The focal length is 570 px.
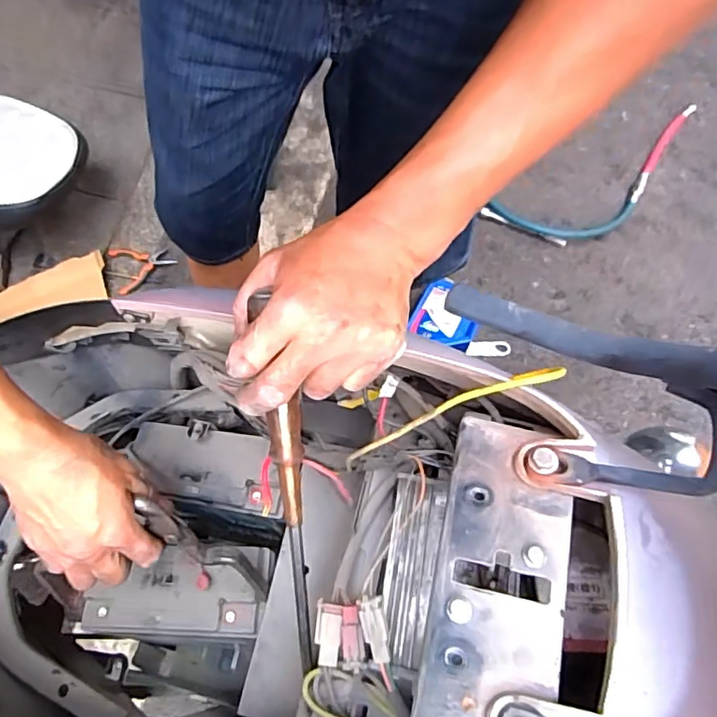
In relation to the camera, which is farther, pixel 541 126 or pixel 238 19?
pixel 238 19

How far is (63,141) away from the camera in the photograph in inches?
41.41

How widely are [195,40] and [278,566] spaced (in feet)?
1.55

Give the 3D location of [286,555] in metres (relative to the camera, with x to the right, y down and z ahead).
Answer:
(-0.066, 0.173, 0.486)

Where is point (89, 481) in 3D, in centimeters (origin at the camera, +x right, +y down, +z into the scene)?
(-18.0, 8.2, 35.3)

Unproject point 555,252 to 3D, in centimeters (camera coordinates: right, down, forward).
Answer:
(39.6, -21.6, 126.7)

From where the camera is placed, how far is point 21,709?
0.45 m

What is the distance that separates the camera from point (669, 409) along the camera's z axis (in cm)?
112.8

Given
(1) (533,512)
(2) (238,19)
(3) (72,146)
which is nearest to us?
(1) (533,512)

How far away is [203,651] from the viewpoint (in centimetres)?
61.2

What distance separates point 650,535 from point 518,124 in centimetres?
22.3

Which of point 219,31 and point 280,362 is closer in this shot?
point 280,362

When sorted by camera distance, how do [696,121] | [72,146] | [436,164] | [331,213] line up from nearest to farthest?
1. [436,164]
2. [72,146]
3. [331,213]
4. [696,121]

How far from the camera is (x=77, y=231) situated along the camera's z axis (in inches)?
48.13

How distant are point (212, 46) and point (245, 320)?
304mm

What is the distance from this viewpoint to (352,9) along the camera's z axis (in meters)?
0.47

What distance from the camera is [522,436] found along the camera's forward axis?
0.32 metres

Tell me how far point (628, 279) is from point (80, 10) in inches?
59.05

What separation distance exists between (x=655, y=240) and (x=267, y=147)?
982 mm

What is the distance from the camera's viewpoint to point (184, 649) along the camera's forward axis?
613 millimetres

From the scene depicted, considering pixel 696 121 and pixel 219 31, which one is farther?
pixel 696 121

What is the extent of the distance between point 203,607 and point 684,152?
143.4cm

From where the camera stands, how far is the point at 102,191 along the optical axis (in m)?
1.27
